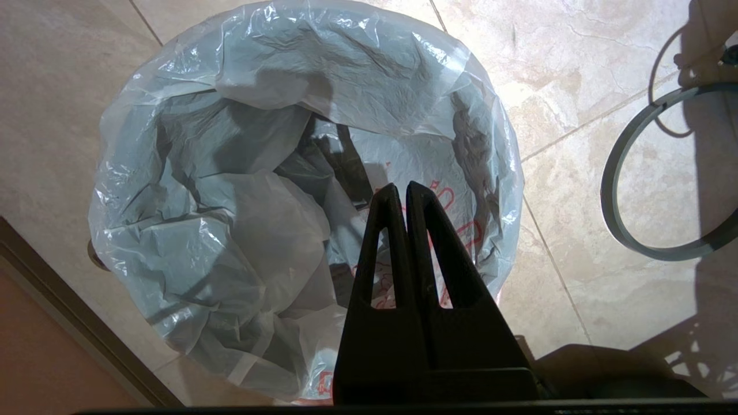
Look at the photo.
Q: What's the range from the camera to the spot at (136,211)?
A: 8.9 inches.
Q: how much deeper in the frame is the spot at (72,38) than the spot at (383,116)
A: 6.9 inches.
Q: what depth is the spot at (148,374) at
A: 22.4 inches.
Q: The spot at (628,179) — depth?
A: 20.7 inches.
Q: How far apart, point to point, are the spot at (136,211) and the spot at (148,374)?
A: 18.4 inches.
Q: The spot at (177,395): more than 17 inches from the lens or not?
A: Yes.
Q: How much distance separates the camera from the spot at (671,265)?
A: 22.6 inches.
